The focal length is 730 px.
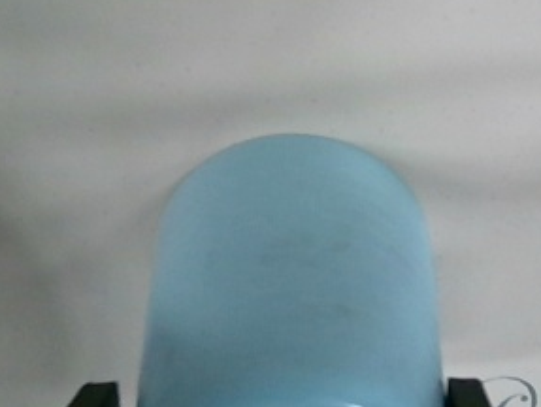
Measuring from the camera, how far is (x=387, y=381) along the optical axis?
133 mm

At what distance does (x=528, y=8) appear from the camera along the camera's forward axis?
0.554 ft

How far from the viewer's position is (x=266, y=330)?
0.451ft

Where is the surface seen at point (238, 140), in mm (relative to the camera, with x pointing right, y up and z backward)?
(-8, 16, -187)

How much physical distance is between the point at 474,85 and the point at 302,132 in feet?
0.15

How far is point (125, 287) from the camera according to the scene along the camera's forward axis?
207 mm

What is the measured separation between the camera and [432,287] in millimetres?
179

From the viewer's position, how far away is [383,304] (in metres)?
0.15

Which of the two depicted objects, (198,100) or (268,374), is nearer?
(268,374)

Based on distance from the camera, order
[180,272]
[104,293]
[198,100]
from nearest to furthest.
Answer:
[180,272]
[198,100]
[104,293]

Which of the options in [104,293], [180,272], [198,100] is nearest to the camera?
[180,272]

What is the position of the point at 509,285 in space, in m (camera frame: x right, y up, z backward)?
(0.068, -0.023, -0.205)

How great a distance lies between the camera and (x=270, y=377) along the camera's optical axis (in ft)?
0.42

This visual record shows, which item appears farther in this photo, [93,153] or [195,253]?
[93,153]

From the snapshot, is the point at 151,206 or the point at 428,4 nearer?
the point at 428,4

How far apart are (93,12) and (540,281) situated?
0.14 meters

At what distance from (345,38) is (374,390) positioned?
85 millimetres

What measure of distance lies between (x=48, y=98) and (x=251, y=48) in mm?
52

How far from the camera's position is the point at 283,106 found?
0.598 ft

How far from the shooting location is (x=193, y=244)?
0.17 meters

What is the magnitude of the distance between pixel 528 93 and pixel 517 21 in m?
0.02

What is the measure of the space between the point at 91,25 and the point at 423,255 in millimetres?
98

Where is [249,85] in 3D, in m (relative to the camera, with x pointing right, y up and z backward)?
(-0.005, 0.029, -0.180)
